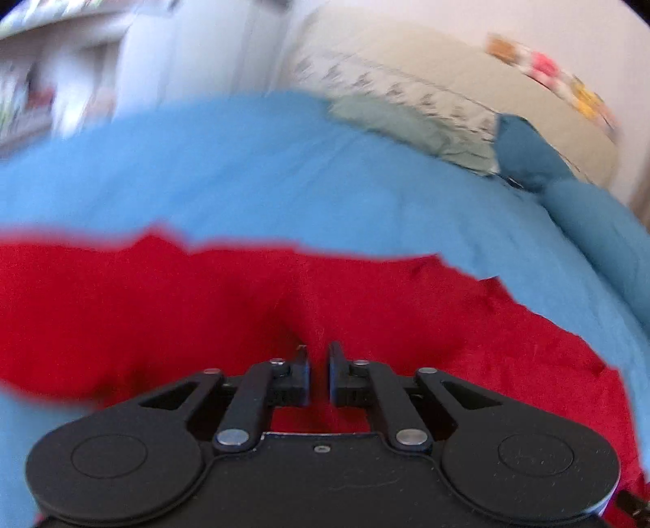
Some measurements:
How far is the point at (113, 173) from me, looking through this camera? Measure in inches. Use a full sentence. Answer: The point at (113, 173) is at a depth of 10.7 inches.
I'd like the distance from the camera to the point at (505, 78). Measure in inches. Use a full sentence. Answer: The range from the camera to the point at (505, 78) is 38.4 inches.
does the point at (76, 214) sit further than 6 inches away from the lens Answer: Yep.
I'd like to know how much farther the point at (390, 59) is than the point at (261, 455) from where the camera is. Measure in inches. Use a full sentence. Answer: Taking the point at (261, 455) as the reference, the point at (390, 59) is farther away by 41.0 inches.
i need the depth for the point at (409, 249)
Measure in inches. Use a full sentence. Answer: The z-distance from the camera to the point at (409, 249) is 12.3 inches.
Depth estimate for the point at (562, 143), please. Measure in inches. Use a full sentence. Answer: The point at (562, 143) sits 39.6 inches from the camera.
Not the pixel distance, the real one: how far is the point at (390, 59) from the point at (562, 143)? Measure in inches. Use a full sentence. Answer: The distance of the point at (390, 59) from the point at (562, 143) is about 37.2 inches.
